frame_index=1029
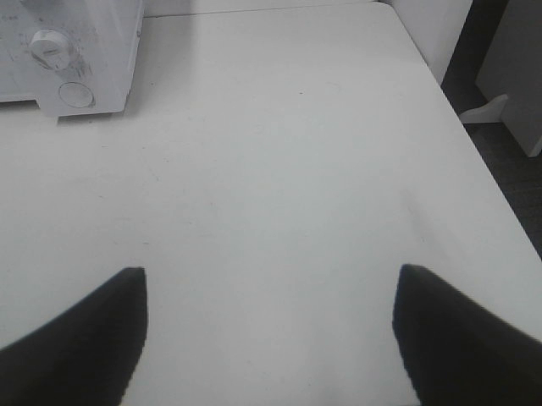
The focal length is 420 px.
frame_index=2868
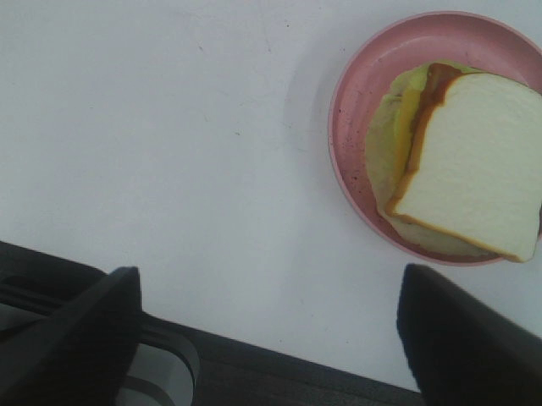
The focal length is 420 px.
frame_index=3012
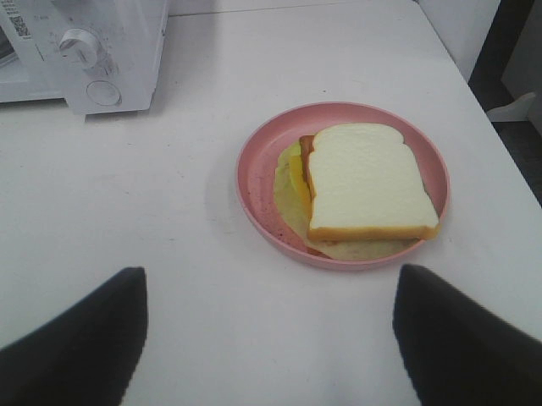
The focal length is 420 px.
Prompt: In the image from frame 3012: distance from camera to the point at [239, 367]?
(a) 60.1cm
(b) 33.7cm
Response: (b) 33.7cm

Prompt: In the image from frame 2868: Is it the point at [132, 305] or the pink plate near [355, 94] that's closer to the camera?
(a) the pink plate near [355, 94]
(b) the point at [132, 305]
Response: (b) the point at [132, 305]

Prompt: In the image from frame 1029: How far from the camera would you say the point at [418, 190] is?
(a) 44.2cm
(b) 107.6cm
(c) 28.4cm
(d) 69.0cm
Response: (a) 44.2cm

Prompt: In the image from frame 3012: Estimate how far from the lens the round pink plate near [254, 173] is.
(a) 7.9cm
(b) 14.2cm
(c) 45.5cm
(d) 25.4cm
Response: (c) 45.5cm

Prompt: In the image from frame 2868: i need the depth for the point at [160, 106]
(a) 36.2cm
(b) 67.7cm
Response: (a) 36.2cm

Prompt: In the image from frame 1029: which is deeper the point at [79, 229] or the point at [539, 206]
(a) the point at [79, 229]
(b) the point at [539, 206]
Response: (b) the point at [539, 206]

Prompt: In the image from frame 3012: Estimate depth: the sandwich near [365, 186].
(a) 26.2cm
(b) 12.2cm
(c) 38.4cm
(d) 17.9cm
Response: (c) 38.4cm

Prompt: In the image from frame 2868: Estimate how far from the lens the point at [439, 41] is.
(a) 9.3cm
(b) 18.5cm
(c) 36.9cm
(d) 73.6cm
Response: (c) 36.9cm

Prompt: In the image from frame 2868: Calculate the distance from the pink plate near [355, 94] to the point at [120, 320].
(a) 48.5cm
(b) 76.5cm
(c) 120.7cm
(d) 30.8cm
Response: (d) 30.8cm

